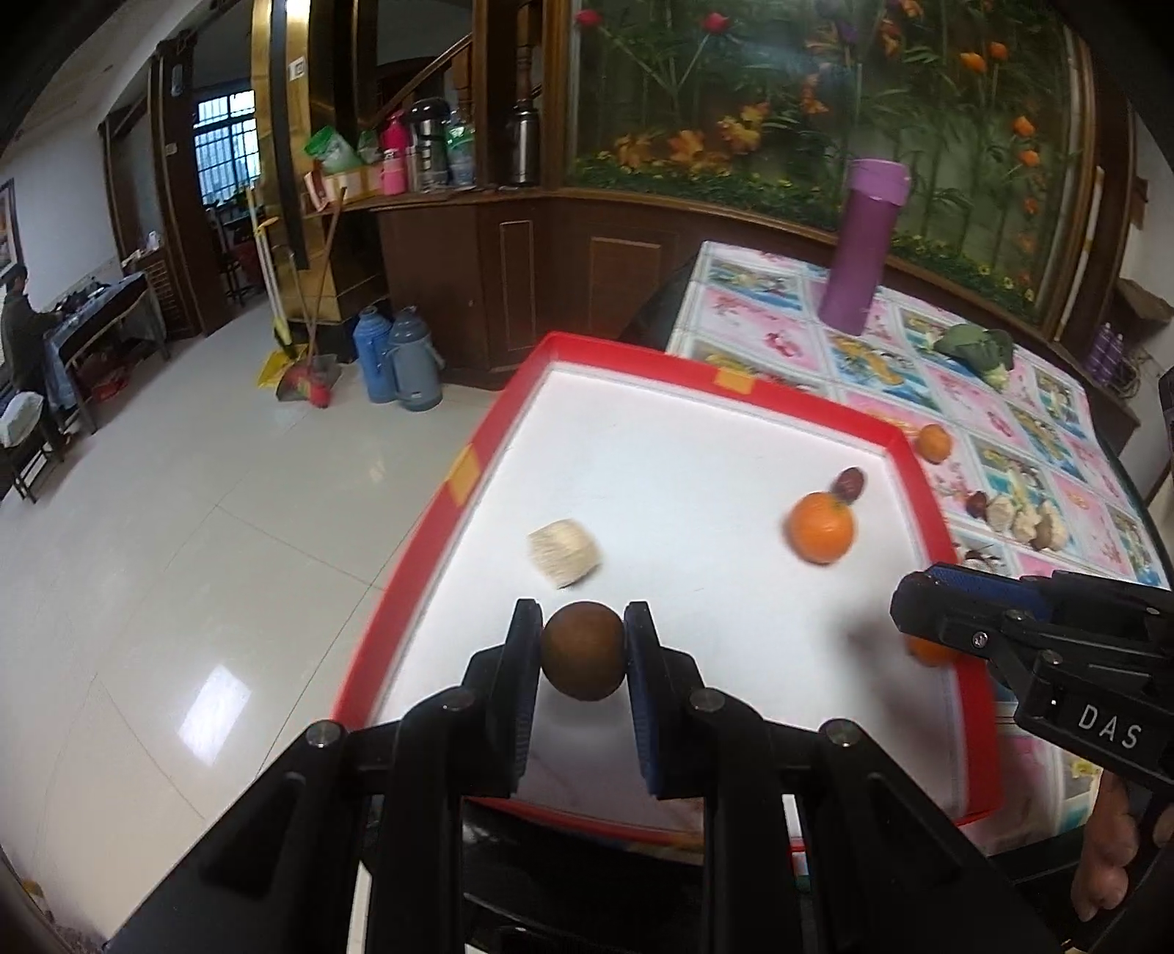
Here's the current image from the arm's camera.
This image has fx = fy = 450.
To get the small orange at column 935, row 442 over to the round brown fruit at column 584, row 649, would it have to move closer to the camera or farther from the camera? closer
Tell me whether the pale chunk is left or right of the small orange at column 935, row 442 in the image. left
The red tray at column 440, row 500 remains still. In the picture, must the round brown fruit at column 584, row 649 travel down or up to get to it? up
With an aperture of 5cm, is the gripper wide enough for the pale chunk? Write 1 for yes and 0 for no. 1
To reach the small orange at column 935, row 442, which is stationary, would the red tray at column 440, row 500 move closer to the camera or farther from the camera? farther
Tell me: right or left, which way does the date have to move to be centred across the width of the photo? left
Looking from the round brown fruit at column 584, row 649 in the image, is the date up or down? up
